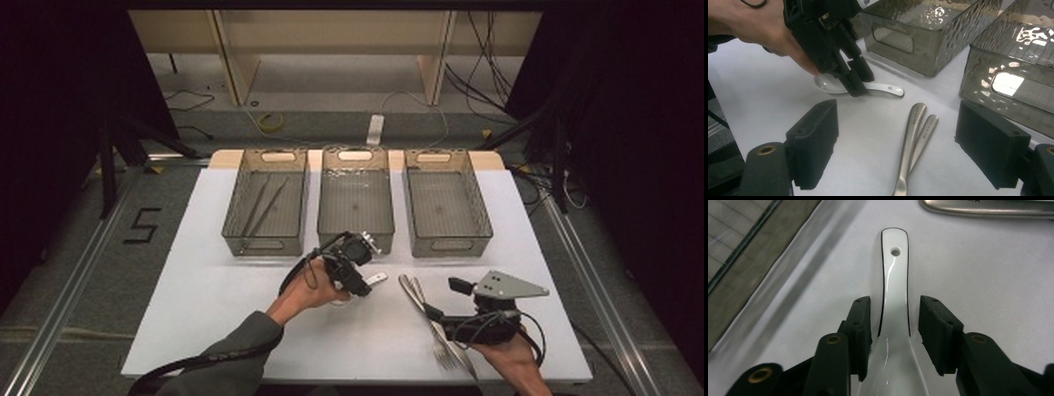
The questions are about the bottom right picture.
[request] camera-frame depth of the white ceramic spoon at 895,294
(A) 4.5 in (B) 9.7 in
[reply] (A) 4.5 in
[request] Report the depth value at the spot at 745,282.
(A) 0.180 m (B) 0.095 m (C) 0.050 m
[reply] (B) 0.095 m
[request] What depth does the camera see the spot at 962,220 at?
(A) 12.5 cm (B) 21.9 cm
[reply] (A) 12.5 cm
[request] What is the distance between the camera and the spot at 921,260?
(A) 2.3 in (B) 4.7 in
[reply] (B) 4.7 in
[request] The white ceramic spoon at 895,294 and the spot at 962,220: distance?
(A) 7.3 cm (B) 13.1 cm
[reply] (A) 7.3 cm
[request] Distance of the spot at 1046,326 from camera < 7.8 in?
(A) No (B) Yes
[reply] (B) Yes
